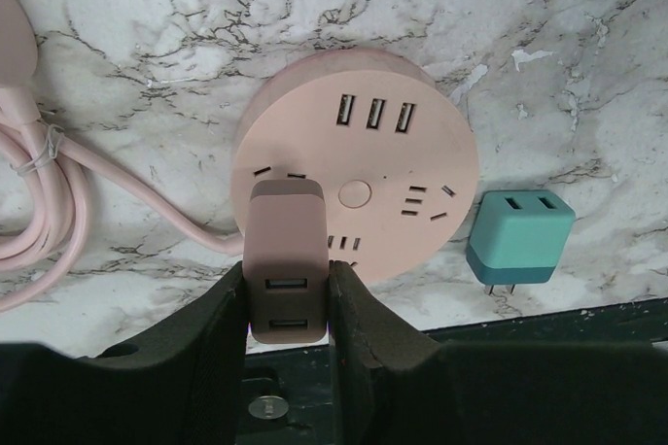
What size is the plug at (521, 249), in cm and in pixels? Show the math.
True size ≈ 4.9 cm
Edges: (521, 190), (521, 283)
Size in the image = 283 - 190 = 93 px
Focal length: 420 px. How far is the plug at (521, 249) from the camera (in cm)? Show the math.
Distance from the camera = focal length × true size / size in the image = 420 × 4.9 / 93 = 22.1 cm
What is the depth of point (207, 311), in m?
0.096
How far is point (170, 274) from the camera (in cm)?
24.0
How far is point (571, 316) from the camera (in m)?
0.287
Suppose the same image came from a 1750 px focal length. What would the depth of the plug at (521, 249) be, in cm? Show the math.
Distance from the camera = focal length × true size / size in the image = 1750 × 4.9 / 93 = 92.2 cm
